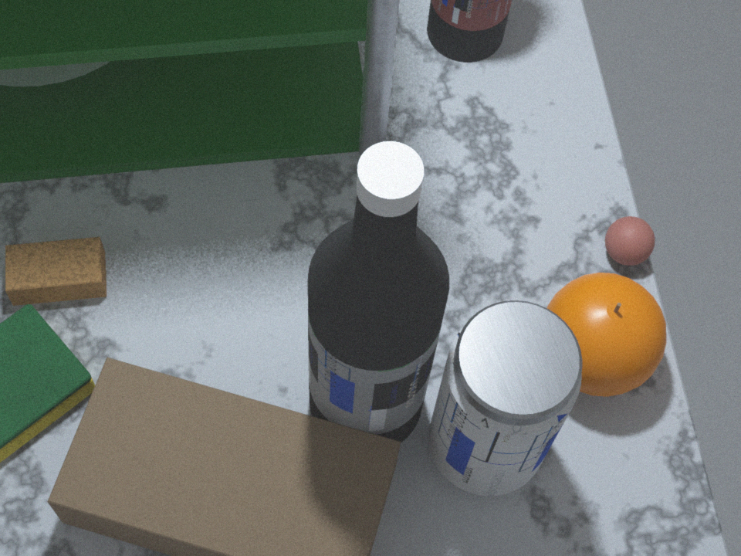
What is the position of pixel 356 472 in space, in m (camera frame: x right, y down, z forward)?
(-0.009, 0.119, 0.755)

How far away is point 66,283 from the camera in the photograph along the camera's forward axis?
32.67 inches

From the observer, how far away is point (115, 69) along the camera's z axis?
3.018ft

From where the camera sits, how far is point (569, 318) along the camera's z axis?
78.9 centimetres

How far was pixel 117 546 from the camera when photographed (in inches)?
30.74

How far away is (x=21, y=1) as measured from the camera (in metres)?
0.778

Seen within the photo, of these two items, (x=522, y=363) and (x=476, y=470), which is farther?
(x=476, y=470)

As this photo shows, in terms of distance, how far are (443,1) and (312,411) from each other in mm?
316

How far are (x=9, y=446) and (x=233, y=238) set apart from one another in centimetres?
20.9

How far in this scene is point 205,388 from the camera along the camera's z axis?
774mm

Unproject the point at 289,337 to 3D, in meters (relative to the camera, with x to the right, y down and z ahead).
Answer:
(-0.055, 0.040, 0.847)

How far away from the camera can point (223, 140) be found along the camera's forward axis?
0.897 meters

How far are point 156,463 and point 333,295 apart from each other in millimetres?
190

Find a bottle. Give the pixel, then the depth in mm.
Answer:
(377, 303), 626 mm

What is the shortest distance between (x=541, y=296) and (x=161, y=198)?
279 millimetres

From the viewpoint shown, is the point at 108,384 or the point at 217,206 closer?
the point at 108,384

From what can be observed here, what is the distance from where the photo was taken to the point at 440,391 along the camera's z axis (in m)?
0.738

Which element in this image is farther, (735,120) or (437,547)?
(735,120)

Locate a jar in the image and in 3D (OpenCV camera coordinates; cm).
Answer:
(504,396), at (7.3, 6.4, 67.5)
